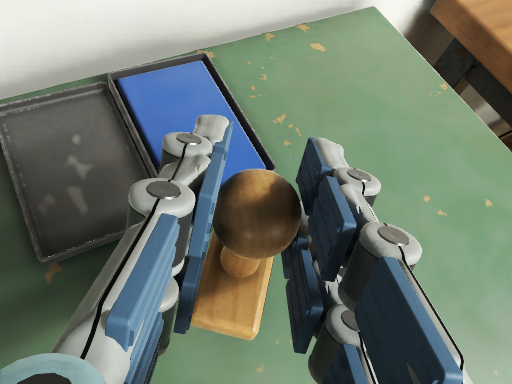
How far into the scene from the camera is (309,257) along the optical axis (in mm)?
137

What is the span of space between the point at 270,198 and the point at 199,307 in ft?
0.215

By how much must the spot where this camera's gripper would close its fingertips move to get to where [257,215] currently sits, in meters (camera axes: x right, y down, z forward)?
(0.000, 0.002, -0.015)

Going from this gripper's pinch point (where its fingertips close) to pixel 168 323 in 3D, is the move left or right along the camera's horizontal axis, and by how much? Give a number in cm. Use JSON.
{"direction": "left", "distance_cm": 2.3}

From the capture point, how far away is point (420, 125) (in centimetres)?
33.1

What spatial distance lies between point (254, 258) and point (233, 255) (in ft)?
0.089

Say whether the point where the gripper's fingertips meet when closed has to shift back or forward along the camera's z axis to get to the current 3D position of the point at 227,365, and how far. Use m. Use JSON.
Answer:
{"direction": "forward", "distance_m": 0.067}

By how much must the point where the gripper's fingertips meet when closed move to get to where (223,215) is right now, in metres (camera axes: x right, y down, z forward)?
(-0.011, 0.002, -0.012)

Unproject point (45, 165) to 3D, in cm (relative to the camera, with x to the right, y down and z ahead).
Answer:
(-12.5, -1.6, 24.8)

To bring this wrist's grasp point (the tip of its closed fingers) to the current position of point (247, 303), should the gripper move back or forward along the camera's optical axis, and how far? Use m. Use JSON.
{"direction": "forward", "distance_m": 0.028}

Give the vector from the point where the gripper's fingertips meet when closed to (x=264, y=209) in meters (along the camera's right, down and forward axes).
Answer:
(0.002, 0.000, -0.015)

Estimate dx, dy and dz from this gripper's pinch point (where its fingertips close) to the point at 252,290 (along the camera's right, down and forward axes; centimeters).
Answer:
(-0.2, 3.7, 3.1)

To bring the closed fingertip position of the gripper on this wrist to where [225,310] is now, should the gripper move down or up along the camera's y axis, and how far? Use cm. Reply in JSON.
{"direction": "down", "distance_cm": 4.4}

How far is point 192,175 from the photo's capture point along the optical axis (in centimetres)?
10.9

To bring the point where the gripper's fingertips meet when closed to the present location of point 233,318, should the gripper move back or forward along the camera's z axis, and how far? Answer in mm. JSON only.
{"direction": "forward", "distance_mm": 24}

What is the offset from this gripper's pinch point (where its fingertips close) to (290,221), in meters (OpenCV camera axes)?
(0.011, 0.004, -0.011)

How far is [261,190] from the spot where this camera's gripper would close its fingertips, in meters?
0.016

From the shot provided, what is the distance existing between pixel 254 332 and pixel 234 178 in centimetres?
7.0

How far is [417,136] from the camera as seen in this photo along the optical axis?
324mm

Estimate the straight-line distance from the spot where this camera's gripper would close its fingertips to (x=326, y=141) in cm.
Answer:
3.5
